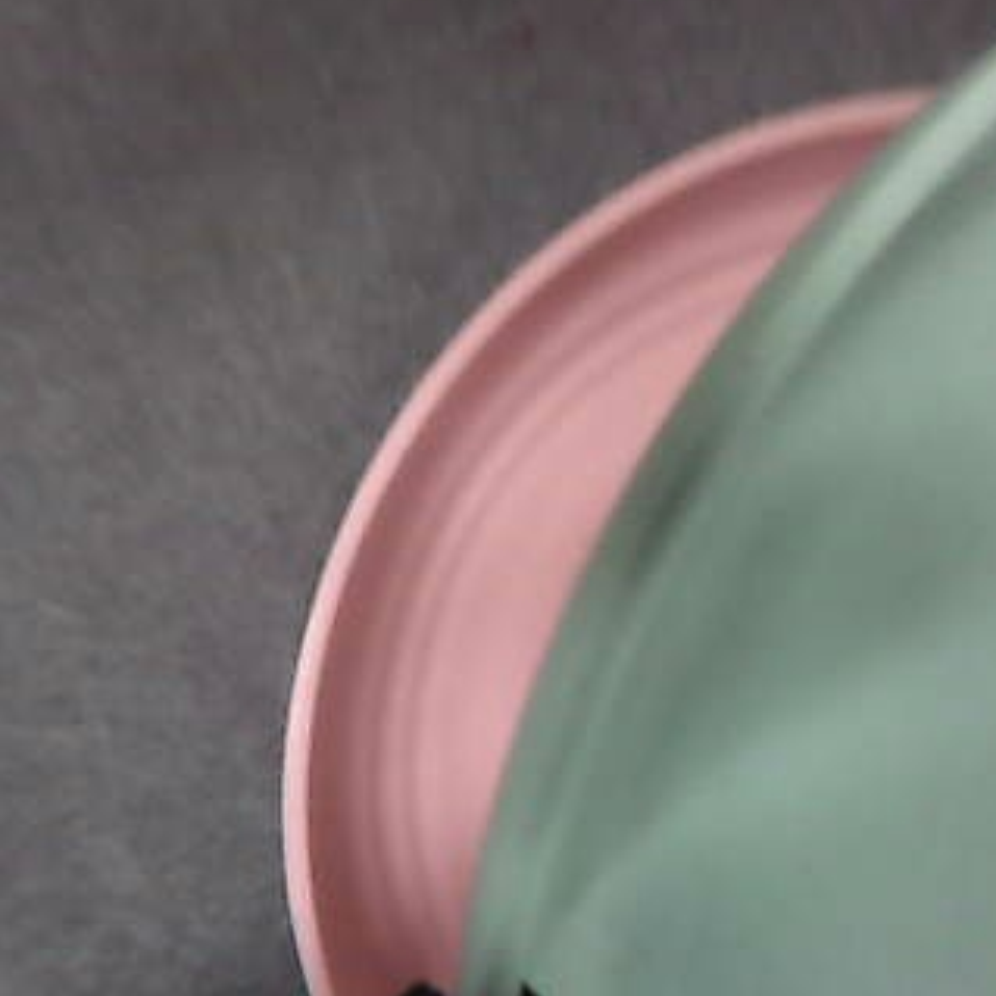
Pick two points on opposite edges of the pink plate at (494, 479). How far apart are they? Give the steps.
True span ≈ 12.8 cm
Opposite edges: (296, 944), (721, 138)
Span in pixels = √((721 - 296)² + (944 - 138)²) = 911 px
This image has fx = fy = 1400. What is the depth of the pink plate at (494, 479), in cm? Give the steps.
Distance from the camera = focal length × true span / span in pixels = 1400 × 12.8 / 911 = 19.7 cm
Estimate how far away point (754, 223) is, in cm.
21.0
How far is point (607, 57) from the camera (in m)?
0.226
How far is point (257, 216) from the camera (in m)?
0.218
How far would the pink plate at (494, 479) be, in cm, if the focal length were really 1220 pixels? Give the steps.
Distance from the camera = focal length × true span / span in pixels = 1220 × 12.8 / 911 = 17.1 cm
